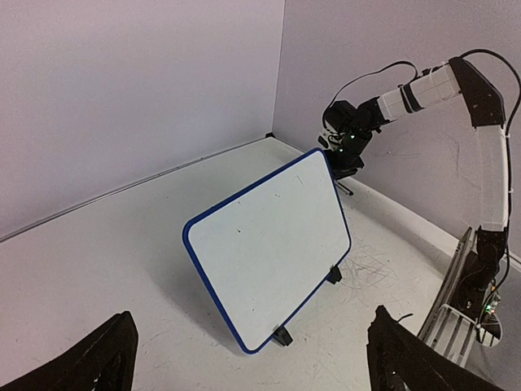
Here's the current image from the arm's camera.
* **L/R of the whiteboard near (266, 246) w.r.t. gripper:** Right
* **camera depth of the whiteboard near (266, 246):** 37.4 cm
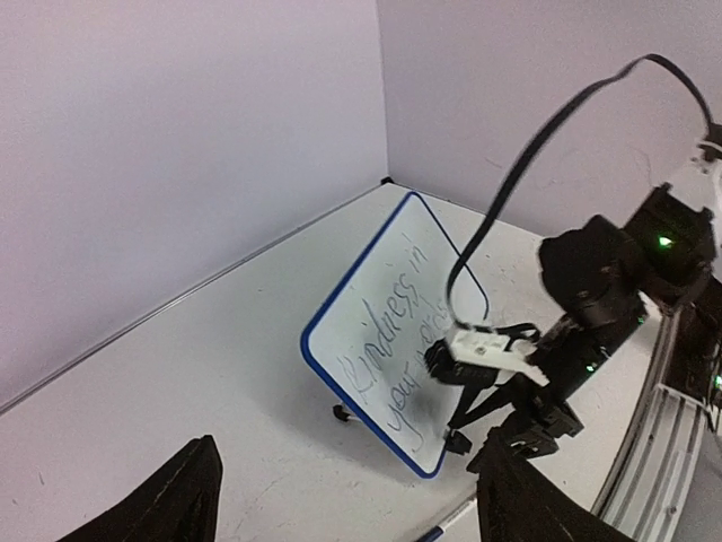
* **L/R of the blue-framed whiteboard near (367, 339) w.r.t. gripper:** Right
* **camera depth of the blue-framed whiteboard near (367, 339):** 34.3 cm
